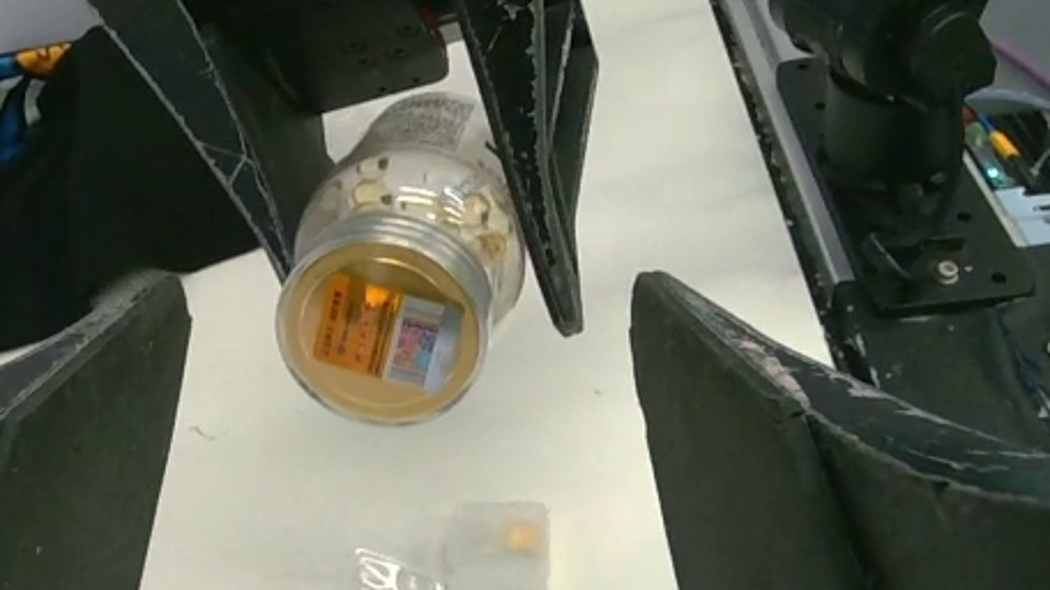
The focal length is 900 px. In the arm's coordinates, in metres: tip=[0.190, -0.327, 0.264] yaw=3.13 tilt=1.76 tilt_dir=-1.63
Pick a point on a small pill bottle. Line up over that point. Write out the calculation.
Small pill bottle: pixel (401, 282)
Spot straight below the gripper: (434, 361)
Gap right in the image ≈ -0.002 m
Gap up in the image ≈ 0.009 m
Image right, in the arm's axes = (cos(yaw), sin(yaw)) = (cos(3.13), sin(3.13)) = (-1.000, 0.012)
Image up, in the arm's axes = (-sin(yaw), cos(yaw)) = (-0.012, -1.000)
Move = gap right × image right + gap up × image up = -0.002 × (-1.000, 0.012) + 0.009 × (-0.012, -1.000) = (0.002, -0.009) m
New position = tip + move = (0.190, -0.327) + (0.002, -0.009) = (0.192, -0.336) m
Length of the move = √(0.002² + (-0.009)²) = 0.009 m
Already lined up (within 0.02 m)? 0.009 < 0.02, so yes
